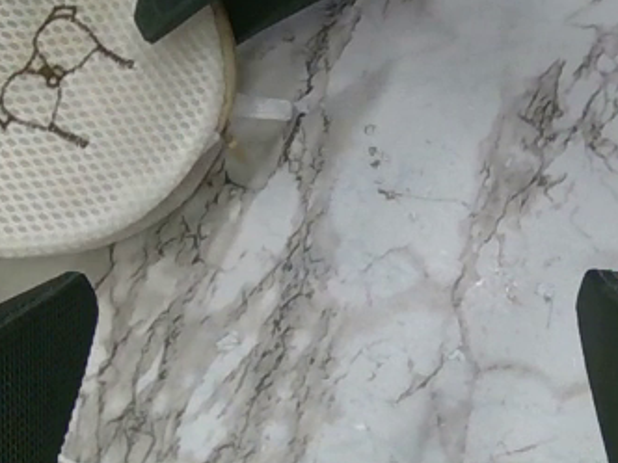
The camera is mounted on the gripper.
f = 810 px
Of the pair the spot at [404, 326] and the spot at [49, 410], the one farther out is the spot at [404, 326].
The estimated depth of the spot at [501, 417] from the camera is 332 mm.
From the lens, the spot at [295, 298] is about 367 mm away.
